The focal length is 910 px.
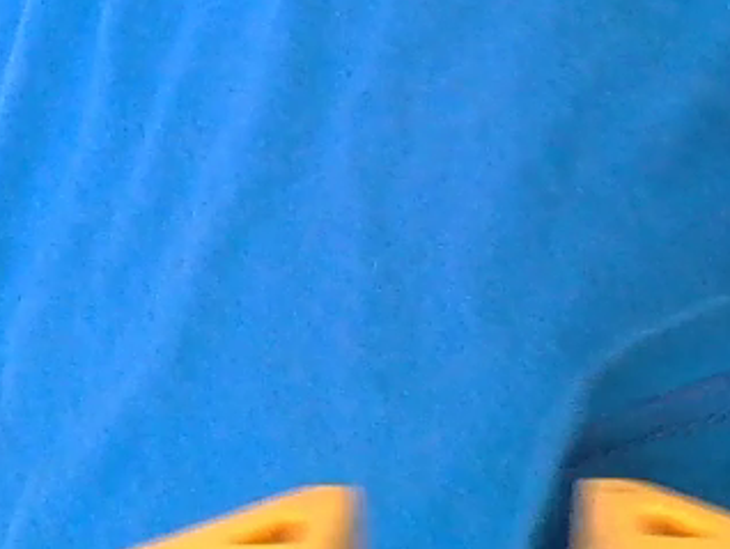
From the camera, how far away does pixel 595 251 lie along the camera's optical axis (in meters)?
0.184

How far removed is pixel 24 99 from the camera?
331mm

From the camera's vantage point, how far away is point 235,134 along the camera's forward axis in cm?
26.0

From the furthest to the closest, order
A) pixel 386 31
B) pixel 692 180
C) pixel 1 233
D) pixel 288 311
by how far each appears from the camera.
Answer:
1. pixel 1 233
2. pixel 288 311
3. pixel 386 31
4. pixel 692 180

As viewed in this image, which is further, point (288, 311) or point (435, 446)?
point (288, 311)

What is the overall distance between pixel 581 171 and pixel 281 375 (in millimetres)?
106

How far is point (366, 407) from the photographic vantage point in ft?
0.754

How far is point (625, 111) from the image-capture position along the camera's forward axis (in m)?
0.178

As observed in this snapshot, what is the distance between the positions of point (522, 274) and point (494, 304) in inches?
0.40

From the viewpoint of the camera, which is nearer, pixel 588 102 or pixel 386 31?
pixel 588 102

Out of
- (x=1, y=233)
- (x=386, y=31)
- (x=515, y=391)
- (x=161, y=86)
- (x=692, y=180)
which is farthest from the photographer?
(x=1, y=233)

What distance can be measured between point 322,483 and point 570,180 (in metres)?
0.106

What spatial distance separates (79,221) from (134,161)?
0.037 metres

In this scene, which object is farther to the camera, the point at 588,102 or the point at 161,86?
the point at 161,86

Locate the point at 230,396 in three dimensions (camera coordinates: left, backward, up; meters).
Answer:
(0.037, -0.265, -0.034)

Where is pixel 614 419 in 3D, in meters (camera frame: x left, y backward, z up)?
(-0.047, -0.168, -0.027)

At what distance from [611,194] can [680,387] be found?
0.141 ft

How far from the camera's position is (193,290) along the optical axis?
0.275 m

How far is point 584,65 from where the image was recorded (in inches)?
7.25

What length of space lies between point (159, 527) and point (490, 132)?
16.6 cm

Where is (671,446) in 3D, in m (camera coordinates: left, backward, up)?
(-0.056, -0.162, -0.031)

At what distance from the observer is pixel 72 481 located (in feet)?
1.044

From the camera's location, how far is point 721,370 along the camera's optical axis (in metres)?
0.155
